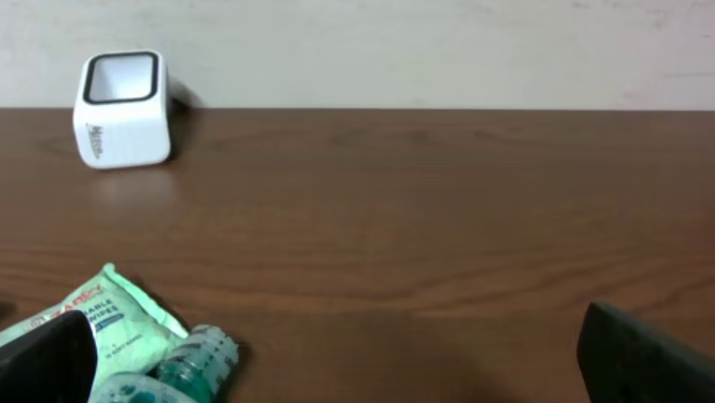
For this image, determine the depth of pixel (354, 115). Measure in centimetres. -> ~58.5 cm.
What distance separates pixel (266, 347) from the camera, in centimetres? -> ~29.5 cm.
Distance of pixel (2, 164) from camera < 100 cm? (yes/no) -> Yes.
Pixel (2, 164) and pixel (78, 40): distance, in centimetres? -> ~17.5 cm.
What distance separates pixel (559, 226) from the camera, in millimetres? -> ~406 mm.
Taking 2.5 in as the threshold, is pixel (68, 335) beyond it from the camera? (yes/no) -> Yes.
